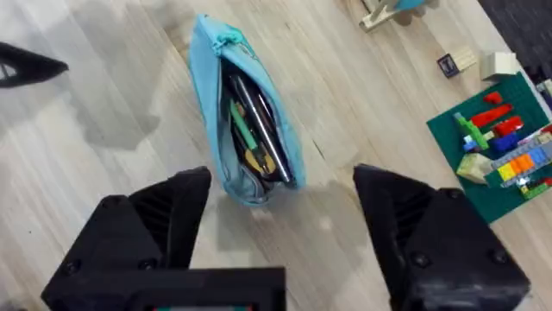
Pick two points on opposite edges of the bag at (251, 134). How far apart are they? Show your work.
True span ≈ 20.6 cm
Edges: (222, 23), (268, 198)
Span in pixels = √((268 − 222)² + (198 − 23)²) = 181 px
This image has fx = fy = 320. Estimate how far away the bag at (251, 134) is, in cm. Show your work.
Distance from the camera = focal length × true span ÷ span in pixels = 320 × 20.6 ÷ 181 = 36.4 cm
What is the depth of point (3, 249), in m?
0.383
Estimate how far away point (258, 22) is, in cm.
43.0
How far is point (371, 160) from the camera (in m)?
0.422
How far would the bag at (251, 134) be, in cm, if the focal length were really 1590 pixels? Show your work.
Distance from the camera = focal length × true span ÷ span in pixels = 1590 × 20.6 ÷ 181 = 181.0 cm
